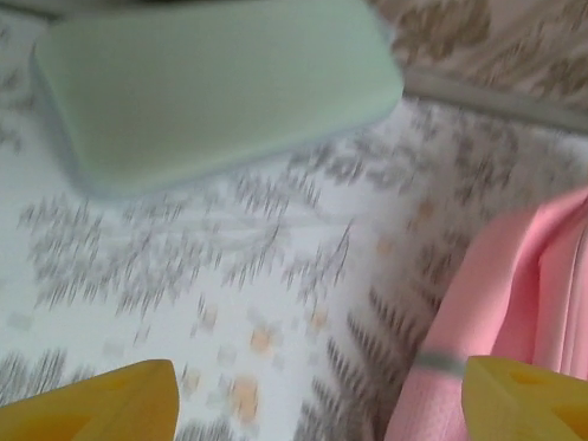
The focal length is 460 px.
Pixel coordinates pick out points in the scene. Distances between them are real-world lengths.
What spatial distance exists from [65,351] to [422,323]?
17.9 cm

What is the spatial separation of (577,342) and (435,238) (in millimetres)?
104

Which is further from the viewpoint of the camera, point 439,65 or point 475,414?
point 439,65

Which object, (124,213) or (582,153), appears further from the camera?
(582,153)

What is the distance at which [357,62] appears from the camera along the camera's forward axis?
0.229 m

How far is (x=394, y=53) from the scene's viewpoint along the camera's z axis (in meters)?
0.318

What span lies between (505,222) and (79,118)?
0.194 metres

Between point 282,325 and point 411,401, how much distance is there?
0.224 ft

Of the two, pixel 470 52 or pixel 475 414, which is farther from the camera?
pixel 470 52

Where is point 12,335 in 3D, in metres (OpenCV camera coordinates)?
(-0.109, 0.044, 0.182)

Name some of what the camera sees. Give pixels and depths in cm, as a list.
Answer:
- pale green flat case (219, 79): 19.9 cm

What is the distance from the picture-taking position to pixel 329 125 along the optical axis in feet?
0.703

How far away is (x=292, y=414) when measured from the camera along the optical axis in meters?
0.218

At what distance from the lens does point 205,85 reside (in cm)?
19.6

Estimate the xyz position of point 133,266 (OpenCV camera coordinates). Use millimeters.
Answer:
(-71, 20, 206)

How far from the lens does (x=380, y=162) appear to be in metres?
0.276

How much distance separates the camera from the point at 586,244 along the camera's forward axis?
0.207 meters

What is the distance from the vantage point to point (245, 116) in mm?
201
